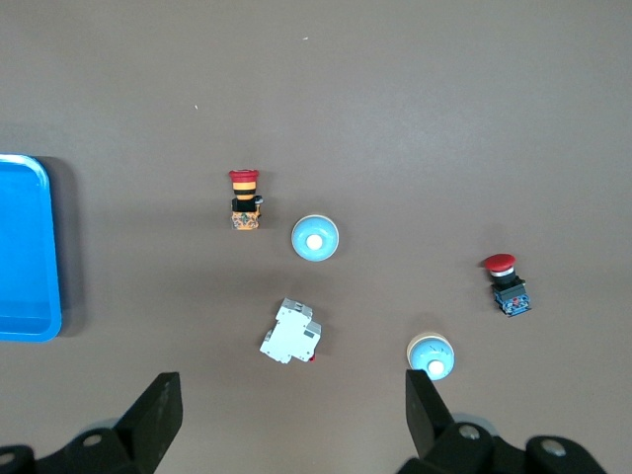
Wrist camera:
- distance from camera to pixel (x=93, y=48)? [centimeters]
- 49.6cm
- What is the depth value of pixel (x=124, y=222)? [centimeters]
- 53.6cm
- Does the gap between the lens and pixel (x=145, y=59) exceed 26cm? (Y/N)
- Y
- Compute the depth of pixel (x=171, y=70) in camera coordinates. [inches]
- 19.5in
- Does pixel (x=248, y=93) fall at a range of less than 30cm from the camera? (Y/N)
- N
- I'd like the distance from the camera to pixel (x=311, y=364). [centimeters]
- 56.2cm
